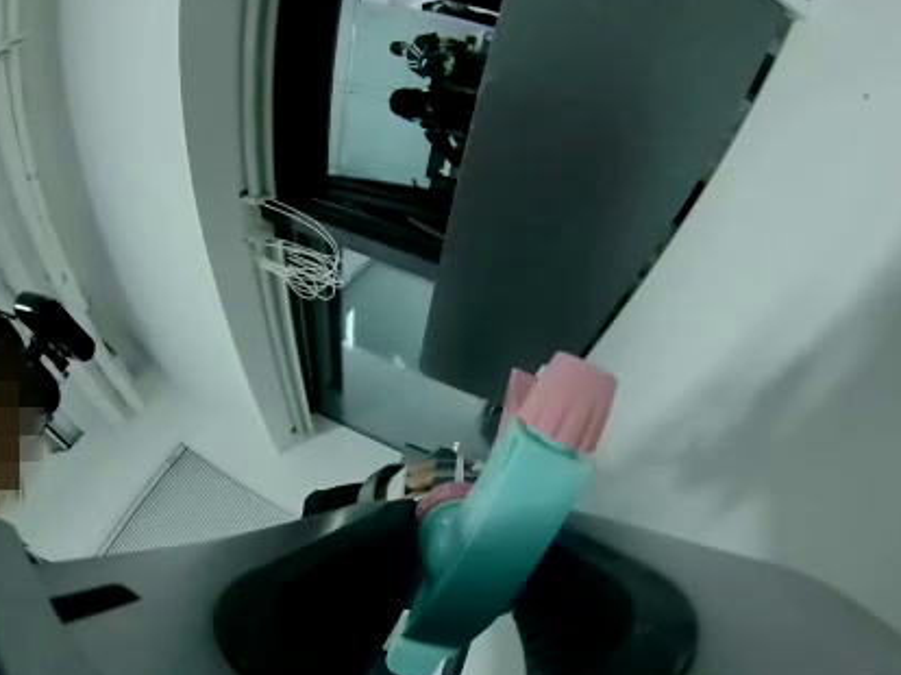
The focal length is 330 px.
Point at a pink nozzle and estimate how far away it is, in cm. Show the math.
Position in the image: (564, 401)
Opposite edges: (543, 436), (580, 357)
Apparent size = √((580 − 543)² + (436 − 357)²) = 87 px
Actual size ≈ 1.8 cm
Depth = focal length × actual size ÷ apparent size = 330 × 1.8 ÷ 87 = 6.8 cm
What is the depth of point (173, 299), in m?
1.070
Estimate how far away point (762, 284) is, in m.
0.172
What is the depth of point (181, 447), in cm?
155.6
